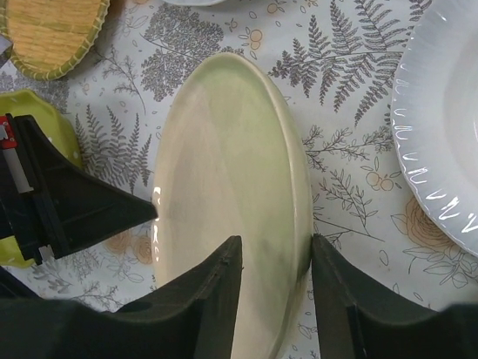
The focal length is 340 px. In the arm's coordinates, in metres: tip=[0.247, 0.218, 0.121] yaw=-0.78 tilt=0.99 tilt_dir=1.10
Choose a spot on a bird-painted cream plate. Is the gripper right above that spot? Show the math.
Bird-painted cream plate: at (232, 178)
Where the gripper would land: (340, 232)
Error right in the image ≈ -0.056 m
Error up in the image ≈ 0.036 m
Image right, in the arm's axes = (cos(yaw), sin(yaw)) = (cos(-0.78), sin(-0.78)) = (0.711, -0.703)
Image up, in the arm's axes = (-sin(yaw), cos(yaw)) = (0.703, 0.711)
Move = error right × image right + error up × image up = -0.056 × (0.711, -0.703) + 0.036 × (0.703, 0.711) = (-0.015, 0.065) m
New position = tip + move = (0.247, 0.218) + (-0.015, 0.065) = (0.232, 0.283) m
Length of the move = √((-0.015)² + 0.065²) = 0.067 m
Lined up (within 0.02 m)? 0.067 ≥ 0.02, so no
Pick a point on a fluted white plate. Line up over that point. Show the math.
Fluted white plate: at (474, 106)
Where the gripper would land: (340, 232)
Error right in the image ≈ 0.086 m
Error up in the image ≈ 0.075 m
Image right, in the arm's axes = (cos(yaw), sin(yaw)) = (cos(-0.78), sin(-0.78)) = (0.711, -0.703)
Image up, in the arm's axes = (-sin(yaw), cos(yaw)) = (0.703, 0.711)
Move = error right × image right + error up × image up = 0.086 × (0.711, -0.703) + 0.075 × (0.703, 0.711) = (0.114, -0.007) m
New position = tip + move = (0.247, 0.218) + (0.114, -0.007) = (0.361, 0.211) m
Length of the move = √(0.114² + (-0.007)²) = 0.114 m
Already lined up (within 0.02 m)? 0.114 ≥ 0.02, so no
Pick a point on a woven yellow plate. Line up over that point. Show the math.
Woven yellow plate: at (50, 23)
Where the gripper would land: (340, 232)
Error right in the image ≈ -0.314 m
Error up in the image ≈ 0.221 m
Image right, in the arm's axes = (cos(yaw), sin(yaw)) = (cos(-0.78), sin(-0.78)) = (0.711, -0.703)
Image up, in the arm's axes = (-sin(yaw), cos(yaw)) = (0.703, 0.711)
Move = error right × image right + error up × image up = -0.314 × (0.711, -0.703) + 0.221 × (0.703, 0.711) = (-0.068, 0.378) m
New position = tip + move = (0.247, 0.218) + (-0.068, 0.378) = (0.179, 0.596) m
Length of the move = √((-0.068)² + 0.378²) = 0.384 m
Already lined up (within 0.02 m)? 0.384 ≥ 0.02, so no
